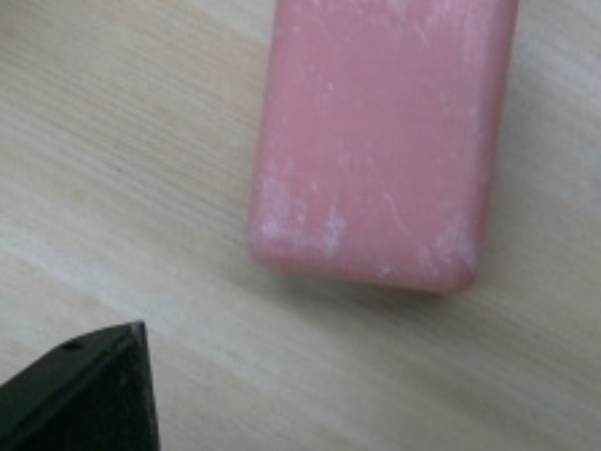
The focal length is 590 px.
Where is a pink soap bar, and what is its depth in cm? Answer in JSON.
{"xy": [387, 68], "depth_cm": 12.4}
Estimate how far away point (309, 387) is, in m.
0.162
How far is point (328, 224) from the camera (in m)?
0.127
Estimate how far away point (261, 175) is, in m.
0.128
